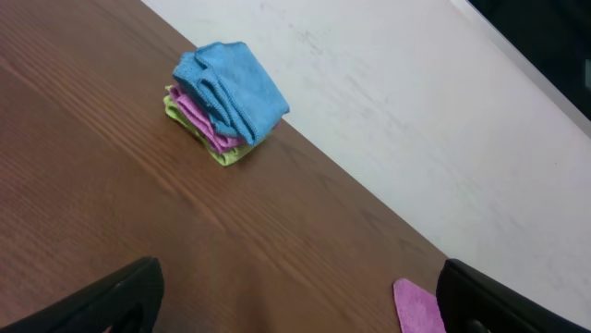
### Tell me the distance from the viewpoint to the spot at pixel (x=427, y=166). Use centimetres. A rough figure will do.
Close to 65 centimetres.

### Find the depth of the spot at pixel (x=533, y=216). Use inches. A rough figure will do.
25 inches.

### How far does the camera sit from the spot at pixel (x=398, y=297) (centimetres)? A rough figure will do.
It's about 43 centimetres away.

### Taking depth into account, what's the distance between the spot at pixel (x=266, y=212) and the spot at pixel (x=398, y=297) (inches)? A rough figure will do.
Looks like 9 inches.

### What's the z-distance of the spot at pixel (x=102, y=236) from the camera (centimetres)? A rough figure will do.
Depth: 23 centimetres.

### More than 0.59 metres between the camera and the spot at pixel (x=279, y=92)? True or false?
False.

